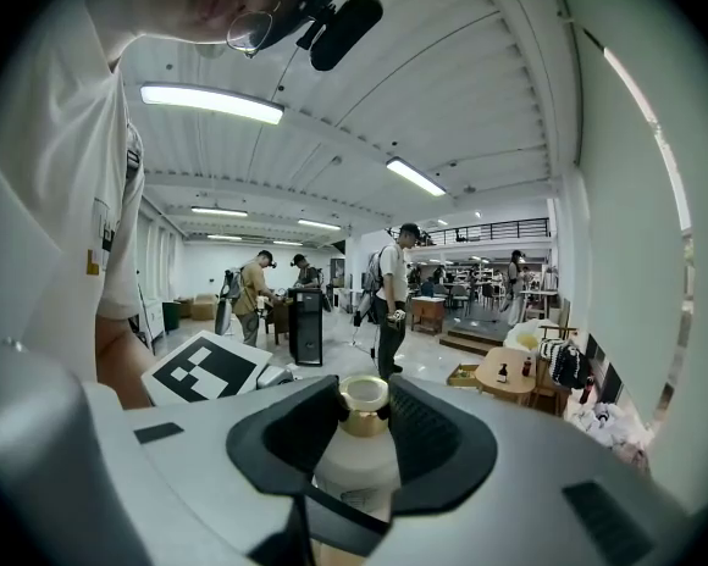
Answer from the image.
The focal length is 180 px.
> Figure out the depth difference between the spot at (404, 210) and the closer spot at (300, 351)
1.97 m
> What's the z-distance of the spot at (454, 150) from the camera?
2.00 m
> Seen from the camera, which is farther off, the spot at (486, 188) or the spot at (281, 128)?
the spot at (486, 188)
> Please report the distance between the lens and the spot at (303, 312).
2.51 m
